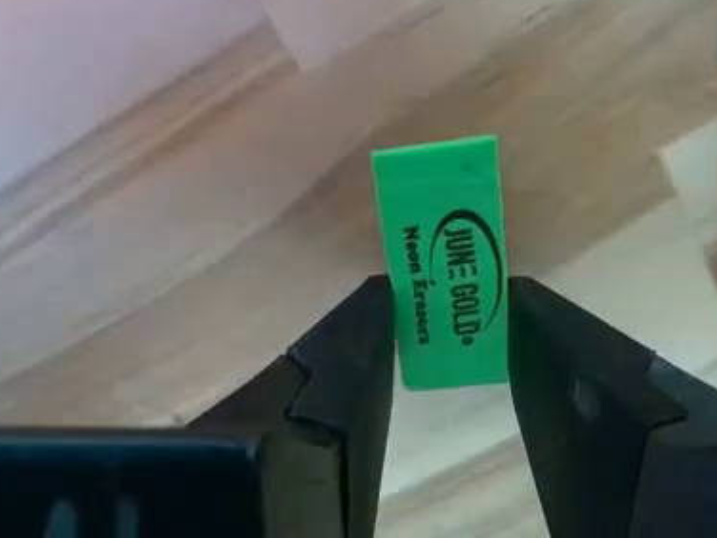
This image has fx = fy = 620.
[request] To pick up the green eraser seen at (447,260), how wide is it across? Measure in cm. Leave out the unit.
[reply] 1.9
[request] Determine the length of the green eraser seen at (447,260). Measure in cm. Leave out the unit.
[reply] 4.0
